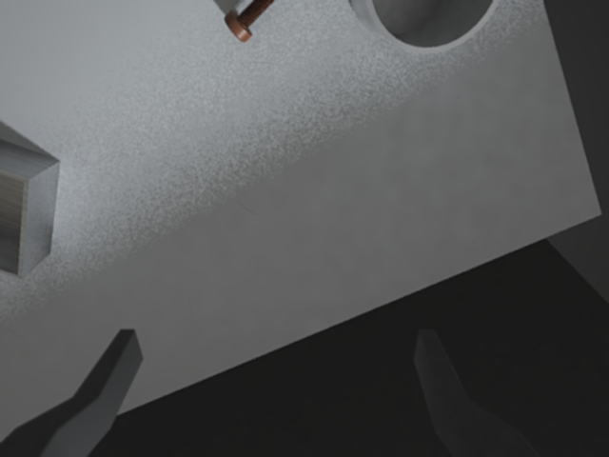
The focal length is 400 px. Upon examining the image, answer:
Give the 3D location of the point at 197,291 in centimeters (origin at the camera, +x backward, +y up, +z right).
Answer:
(-44.3, -7.0, -11.8)

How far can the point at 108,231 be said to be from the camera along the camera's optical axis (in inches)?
16.11

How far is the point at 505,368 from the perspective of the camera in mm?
525

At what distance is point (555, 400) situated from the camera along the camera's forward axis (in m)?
0.464

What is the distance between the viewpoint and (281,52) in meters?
0.321

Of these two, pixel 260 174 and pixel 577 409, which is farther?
pixel 577 409

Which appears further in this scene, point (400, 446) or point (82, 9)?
point (400, 446)

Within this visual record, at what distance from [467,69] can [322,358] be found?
551 mm

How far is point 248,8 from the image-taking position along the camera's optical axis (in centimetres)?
29.4

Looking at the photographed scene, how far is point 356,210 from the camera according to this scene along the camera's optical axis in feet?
1.271

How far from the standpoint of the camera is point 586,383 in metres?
0.460

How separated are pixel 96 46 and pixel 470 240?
0.377 metres

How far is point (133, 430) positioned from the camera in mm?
856

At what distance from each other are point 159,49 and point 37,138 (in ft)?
0.479

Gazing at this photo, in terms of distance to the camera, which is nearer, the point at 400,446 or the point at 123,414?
the point at 400,446

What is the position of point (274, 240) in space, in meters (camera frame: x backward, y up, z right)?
(-0.407, -0.012, -0.030)

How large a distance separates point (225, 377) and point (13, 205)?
564 millimetres

